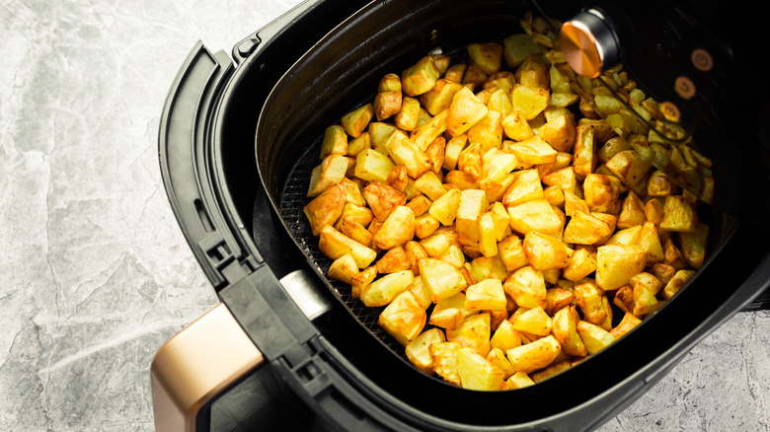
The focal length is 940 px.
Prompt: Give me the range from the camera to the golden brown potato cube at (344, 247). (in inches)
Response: 16.8 in

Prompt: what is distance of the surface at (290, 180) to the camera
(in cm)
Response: 45.5 cm

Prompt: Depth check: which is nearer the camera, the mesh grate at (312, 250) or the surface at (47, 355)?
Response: the mesh grate at (312, 250)

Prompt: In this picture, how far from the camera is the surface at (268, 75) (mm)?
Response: 416 mm

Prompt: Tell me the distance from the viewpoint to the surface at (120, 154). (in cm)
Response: 57.9 cm

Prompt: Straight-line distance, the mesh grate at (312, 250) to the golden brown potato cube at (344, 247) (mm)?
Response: 21 mm

